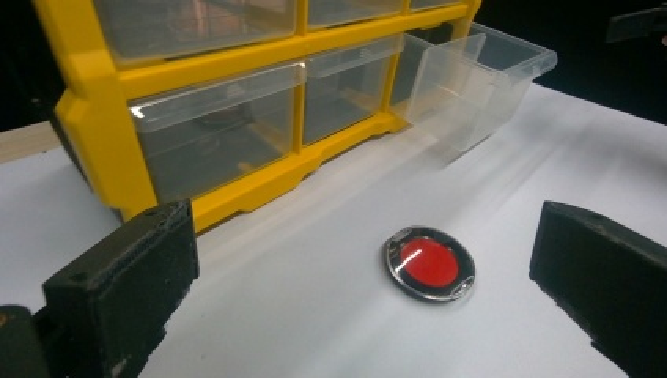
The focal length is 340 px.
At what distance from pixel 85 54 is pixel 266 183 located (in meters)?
0.145

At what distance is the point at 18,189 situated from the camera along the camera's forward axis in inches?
10.38

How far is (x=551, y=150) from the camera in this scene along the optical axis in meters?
0.392

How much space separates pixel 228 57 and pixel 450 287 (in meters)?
0.199

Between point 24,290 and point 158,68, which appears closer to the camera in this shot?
point 158,68

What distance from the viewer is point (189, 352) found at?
18.9 centimetres

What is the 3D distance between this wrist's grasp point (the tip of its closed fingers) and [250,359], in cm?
12.8

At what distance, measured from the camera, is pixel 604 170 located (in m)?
0.370

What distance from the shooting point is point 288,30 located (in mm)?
221

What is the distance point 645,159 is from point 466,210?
0.270 meters

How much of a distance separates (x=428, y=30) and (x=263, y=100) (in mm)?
223

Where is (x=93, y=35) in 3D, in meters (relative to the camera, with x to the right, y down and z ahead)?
(-0.099, -0.063, 0.140)

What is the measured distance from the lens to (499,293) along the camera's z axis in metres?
0.238

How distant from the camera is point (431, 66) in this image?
0.306 meters

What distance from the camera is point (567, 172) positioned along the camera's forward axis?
0.362 metres

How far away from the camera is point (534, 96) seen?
0.504 m

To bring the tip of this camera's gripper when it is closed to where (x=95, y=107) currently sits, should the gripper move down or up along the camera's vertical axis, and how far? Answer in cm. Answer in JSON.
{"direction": "up", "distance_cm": 4.3}

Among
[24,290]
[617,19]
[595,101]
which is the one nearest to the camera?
[24,290]

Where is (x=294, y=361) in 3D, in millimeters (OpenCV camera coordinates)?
(-22, 96, 191)

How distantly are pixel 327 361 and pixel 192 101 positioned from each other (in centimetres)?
16.3

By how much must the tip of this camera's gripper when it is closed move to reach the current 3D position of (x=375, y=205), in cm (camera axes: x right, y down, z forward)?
(2.6, 0.6, 17.9)

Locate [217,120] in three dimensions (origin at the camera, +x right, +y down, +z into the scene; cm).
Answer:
(-7.4, -4.4, 21.9)

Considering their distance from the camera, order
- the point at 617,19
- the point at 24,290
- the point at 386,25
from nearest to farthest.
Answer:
the point at 24,290 < the point at 386,25 < the point at 617,19

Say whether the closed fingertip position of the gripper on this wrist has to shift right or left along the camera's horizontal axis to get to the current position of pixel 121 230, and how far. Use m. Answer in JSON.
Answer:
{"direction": "left", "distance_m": 0.053}

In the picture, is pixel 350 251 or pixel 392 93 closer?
pixel 350 251

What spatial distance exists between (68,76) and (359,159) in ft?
0.792

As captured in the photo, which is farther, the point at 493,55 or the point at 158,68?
the point at 493,55
